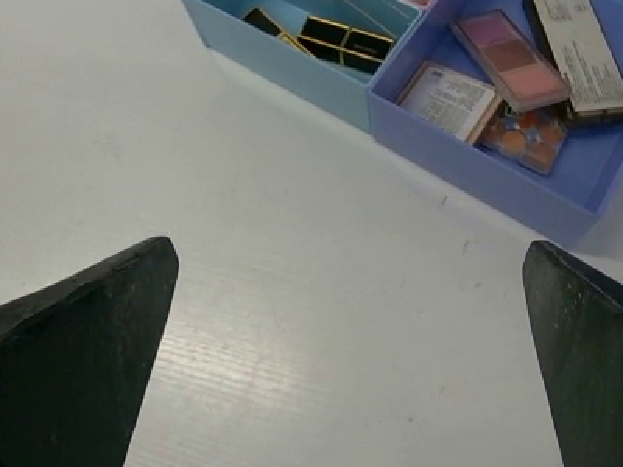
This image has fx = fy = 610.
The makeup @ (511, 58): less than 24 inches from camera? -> Yes.
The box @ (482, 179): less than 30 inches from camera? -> Yes.
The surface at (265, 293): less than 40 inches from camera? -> Yes.
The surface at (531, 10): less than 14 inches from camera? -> No.
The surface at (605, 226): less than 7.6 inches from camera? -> No.
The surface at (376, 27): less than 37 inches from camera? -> Yes.
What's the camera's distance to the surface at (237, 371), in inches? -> 16.7
